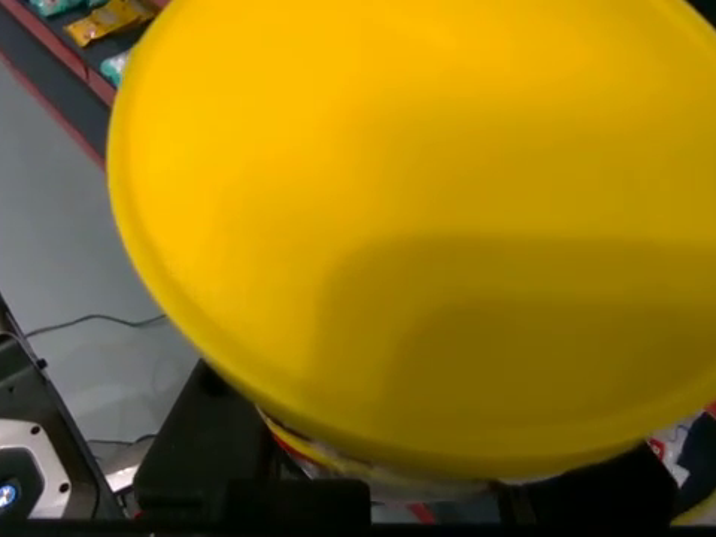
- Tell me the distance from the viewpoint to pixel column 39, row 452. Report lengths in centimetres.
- around 39.0 centimetres
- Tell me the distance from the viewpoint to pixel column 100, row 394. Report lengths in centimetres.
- around 122.9 centimetres
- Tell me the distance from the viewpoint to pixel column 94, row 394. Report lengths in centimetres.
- around 122.9 centimetres
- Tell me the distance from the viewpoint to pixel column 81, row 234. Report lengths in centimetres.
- around 146.1 centimetres
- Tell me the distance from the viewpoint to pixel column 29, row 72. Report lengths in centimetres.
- around 172.0 centimetres
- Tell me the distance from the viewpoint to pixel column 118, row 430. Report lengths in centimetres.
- around 118.7 centimetres
